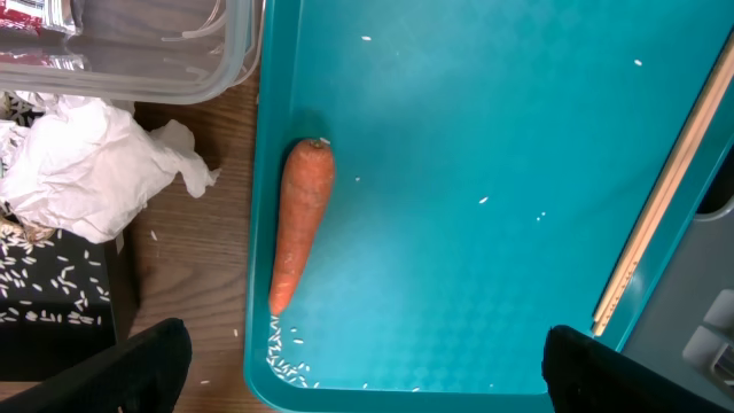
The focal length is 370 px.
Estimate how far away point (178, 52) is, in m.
0.199
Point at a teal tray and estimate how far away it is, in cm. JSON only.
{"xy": [498, 108], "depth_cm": 23.1}
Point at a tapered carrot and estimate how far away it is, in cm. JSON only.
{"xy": [310, 171], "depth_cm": 20.7}
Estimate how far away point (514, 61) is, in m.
0.220
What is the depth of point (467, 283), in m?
0.281
